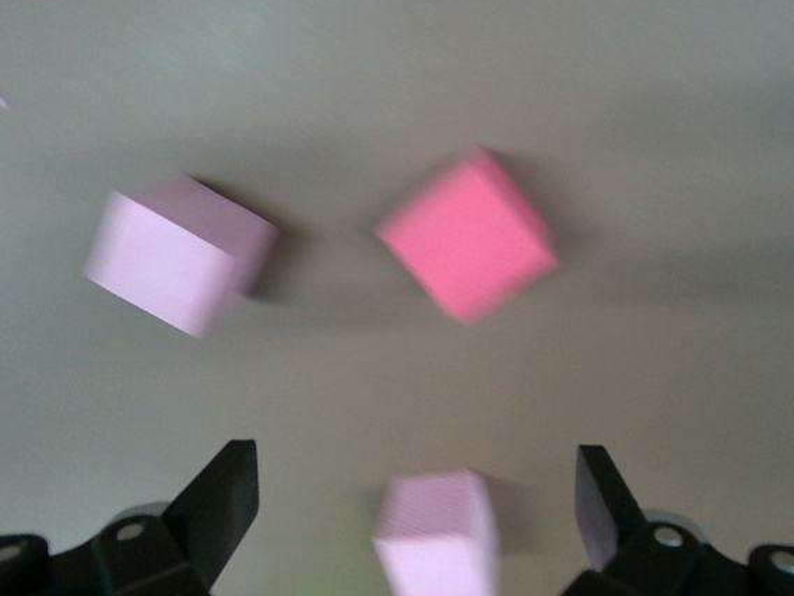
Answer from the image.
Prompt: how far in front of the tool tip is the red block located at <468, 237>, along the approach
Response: Approximately 11.0cm

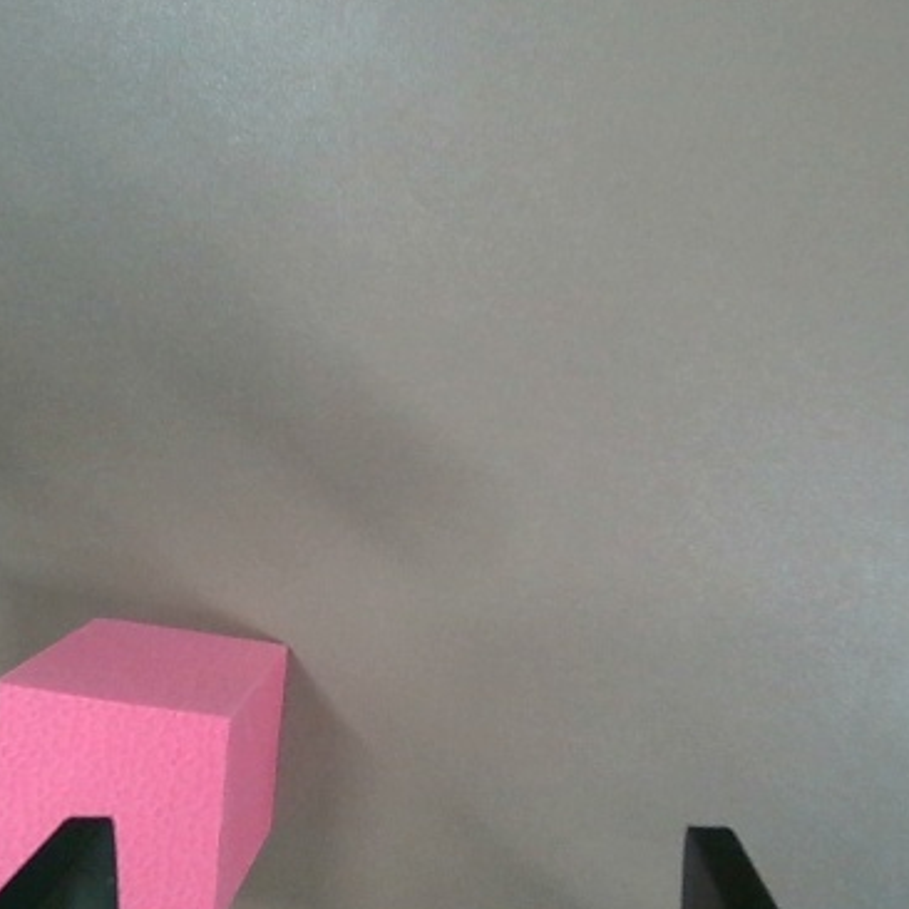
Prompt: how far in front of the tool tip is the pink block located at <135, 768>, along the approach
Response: Approximately 6.8cm

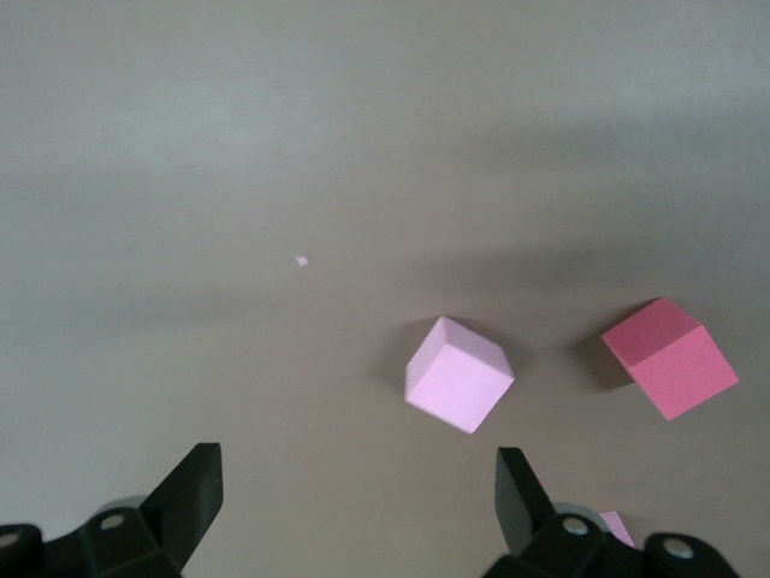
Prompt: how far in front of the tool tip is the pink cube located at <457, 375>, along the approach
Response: Approximately 19.5cm

